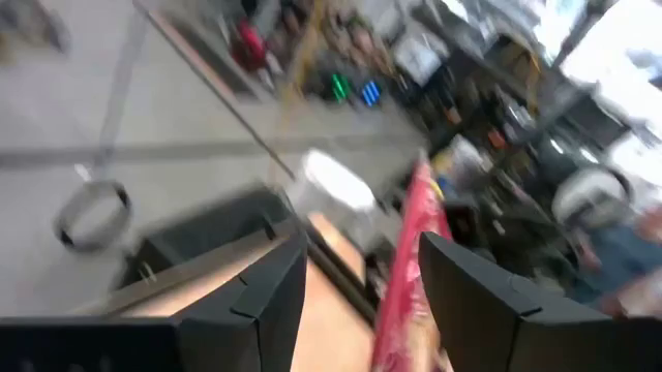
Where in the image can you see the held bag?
[407, 270]

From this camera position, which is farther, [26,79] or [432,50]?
[432,50]

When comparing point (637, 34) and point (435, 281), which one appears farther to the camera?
point (637, 34)

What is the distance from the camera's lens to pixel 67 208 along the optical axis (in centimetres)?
141.8

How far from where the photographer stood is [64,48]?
7.123 ft

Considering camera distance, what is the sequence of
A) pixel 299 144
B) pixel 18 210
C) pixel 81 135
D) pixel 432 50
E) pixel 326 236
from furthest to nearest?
pixel 432 50
pixel 299 144
pixel 81 135
pixel 18 210
pixel 326 236

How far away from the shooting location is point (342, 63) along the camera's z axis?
4413 mm

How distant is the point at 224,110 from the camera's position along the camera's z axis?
2899 mm

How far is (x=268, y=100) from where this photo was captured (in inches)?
143.15

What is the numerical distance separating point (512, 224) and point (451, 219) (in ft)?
0.224

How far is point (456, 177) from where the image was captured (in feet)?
4.059

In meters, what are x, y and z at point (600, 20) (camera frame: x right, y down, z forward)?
(2.051, -1.303, 2.549)

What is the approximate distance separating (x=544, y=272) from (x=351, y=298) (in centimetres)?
50.8

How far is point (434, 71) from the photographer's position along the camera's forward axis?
14.466ft

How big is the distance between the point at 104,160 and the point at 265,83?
250.3 cm

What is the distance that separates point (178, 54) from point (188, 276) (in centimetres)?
323.6

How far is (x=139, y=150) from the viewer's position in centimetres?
192.0

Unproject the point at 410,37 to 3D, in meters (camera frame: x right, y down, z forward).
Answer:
(1.013, -2.013, 4.423)
